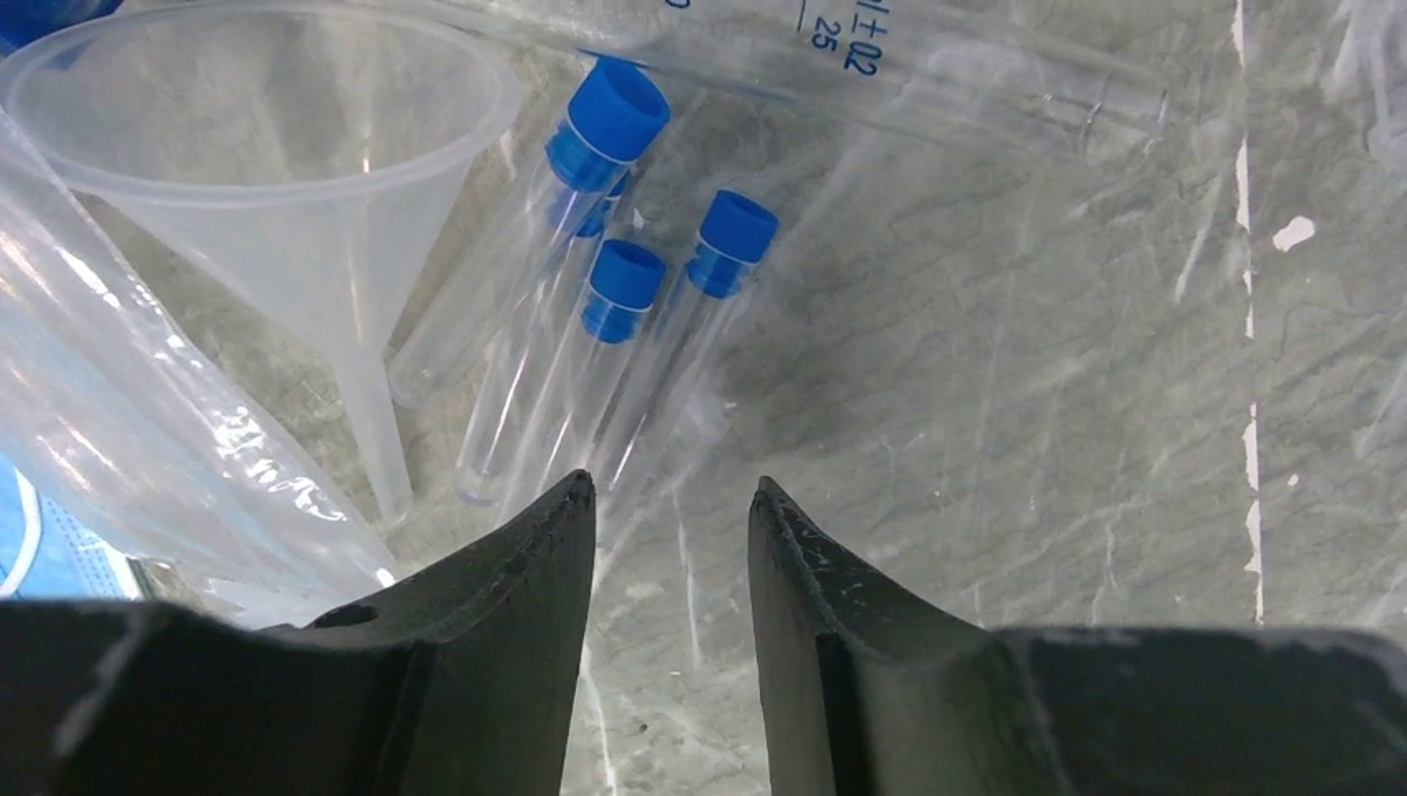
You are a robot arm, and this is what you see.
A horizontal scan of the image sees the translucent funnel before the blue face mask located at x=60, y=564. At which edge, right or left, does the scan finish? left
If a line-scan sensor read this frame column by column starting from the right edge, which would it capture first, the blue-capped tube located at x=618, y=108 or the blue face mask? the blue-capped tube
To start with the leftmost of the two items in the image, which should the arm pick up, the blue-capped tube or the translucent funnel? the translucent funnel
